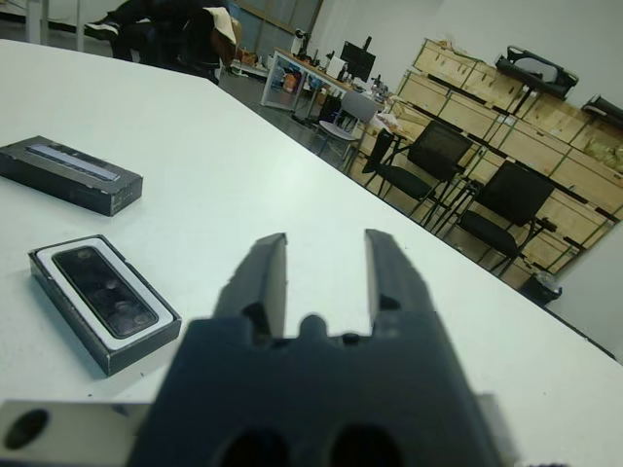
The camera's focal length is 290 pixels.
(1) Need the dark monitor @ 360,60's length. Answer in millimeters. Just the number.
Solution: 407
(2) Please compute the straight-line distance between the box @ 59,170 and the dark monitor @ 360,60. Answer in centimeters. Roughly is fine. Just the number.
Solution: 389
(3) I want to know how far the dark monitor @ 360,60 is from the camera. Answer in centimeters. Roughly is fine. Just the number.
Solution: 342
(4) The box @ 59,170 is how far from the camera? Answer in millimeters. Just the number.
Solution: 267
